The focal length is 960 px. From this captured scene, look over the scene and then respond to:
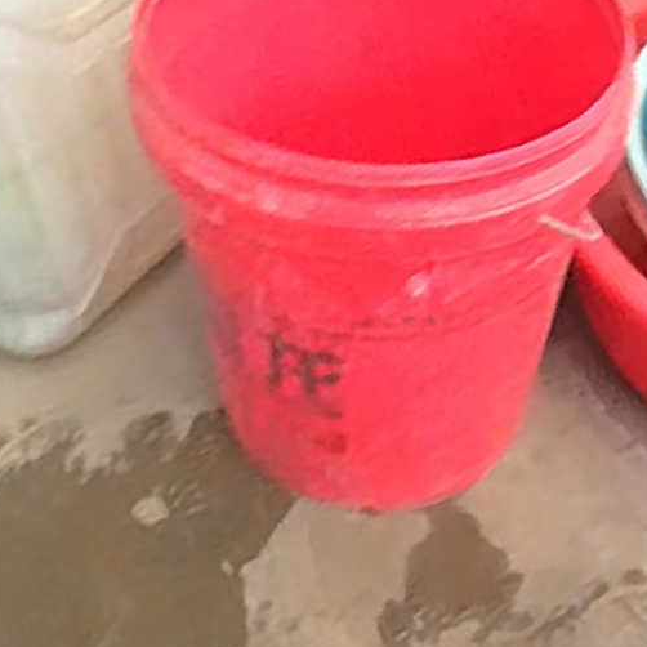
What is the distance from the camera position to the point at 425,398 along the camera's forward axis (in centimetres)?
66.0

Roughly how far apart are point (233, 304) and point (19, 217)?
0.22 meters

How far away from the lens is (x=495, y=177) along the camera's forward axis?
50.4 cm

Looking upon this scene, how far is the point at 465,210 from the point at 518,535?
1.164 ft

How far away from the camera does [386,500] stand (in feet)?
2.46

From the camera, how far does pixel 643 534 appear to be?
758 millimetres

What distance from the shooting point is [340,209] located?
505 mm

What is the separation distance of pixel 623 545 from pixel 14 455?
19.85 inches

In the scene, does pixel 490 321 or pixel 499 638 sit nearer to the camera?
pixel 490 321

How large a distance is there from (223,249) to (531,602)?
1.202 feet

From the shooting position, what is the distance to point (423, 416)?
0.68m

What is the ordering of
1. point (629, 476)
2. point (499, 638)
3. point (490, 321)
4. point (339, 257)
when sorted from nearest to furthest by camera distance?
point (339, 257)
point (490, 321)
point (499, 638)
point (629, 476)

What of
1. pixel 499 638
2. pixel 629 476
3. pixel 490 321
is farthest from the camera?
pixel 629 476

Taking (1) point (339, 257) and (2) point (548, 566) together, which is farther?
(2) point (548, 566)

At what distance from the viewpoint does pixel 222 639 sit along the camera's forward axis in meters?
0.72

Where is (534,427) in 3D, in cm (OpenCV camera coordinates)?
(18.7, 9.2, 83.9)

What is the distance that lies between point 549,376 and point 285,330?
34.5cm

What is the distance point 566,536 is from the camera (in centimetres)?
76.0

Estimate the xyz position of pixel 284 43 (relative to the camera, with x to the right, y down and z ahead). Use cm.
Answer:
(-2.7, -20.3, 70.2)

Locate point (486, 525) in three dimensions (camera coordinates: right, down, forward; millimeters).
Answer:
(133, 163, 772)

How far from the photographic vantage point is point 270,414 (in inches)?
28.52

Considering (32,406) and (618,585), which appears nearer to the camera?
(618,585)

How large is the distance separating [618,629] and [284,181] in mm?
438
